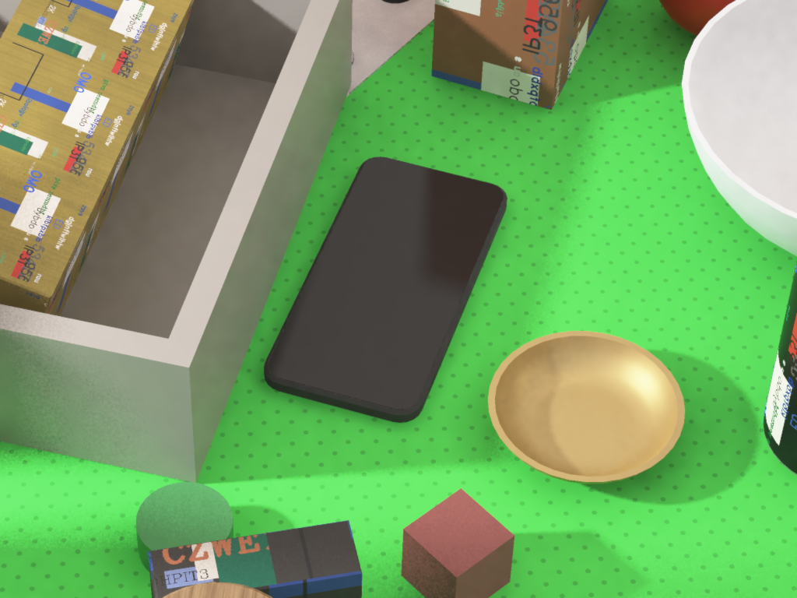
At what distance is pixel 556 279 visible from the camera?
110.3 centimetres

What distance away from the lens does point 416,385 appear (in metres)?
1.047

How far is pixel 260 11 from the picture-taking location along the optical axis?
3.774 feet

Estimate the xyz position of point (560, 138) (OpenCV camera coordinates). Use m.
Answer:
(0.079, -0.078, 1.167)

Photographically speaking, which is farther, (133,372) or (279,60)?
(279,60)

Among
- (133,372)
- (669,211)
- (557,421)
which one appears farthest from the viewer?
(669,211)

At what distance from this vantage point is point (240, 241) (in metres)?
1.010

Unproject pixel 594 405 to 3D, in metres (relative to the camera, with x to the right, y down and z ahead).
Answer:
(0.086, 0.047, 1.047)

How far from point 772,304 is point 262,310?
0.766ft

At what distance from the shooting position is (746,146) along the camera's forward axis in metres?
1.147

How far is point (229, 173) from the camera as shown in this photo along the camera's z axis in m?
1.139

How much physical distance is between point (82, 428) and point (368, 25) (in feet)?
1.015

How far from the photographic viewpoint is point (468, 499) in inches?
38.39

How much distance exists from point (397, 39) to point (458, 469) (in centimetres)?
27.7

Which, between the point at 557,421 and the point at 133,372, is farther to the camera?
the point at 557,421

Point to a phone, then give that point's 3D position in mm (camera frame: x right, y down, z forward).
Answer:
(387, 290), at (-5, -4, 1085)

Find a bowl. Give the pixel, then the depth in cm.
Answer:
[586, 406], 104.6 cm

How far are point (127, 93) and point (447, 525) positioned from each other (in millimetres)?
256

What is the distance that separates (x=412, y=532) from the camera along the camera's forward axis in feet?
3.159
